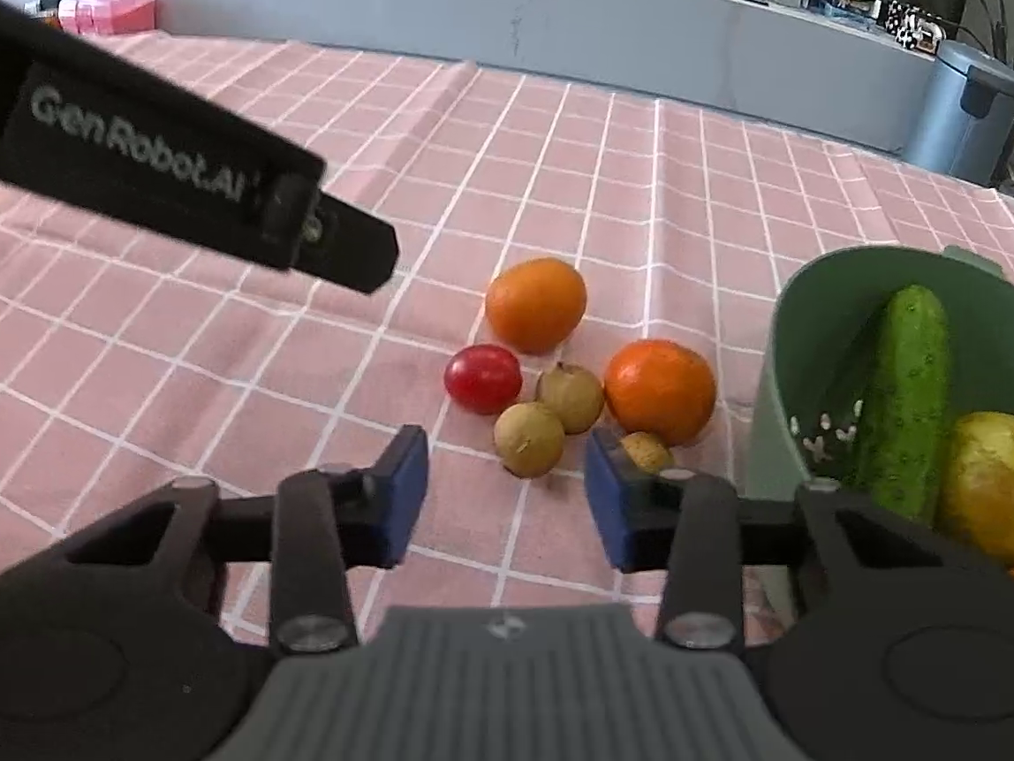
Question: If you trim the photo inward from its right edge, which gets cut off first, the cucumber or the orange seen at x=658, y=381?
Answer: the cucumber

Question: Which way would a fan aimed from the small yellowish fruit seen at x=570, y=389 at the cucumber push the air, left or right as seen by the camera?
Answer: right

Question: With zero at the image's left edge, would a horizontal ruler reading at the cherry tomato seen at x=481, y=376 exceed one at the orange seen at x=658, y=381?
Answer: no

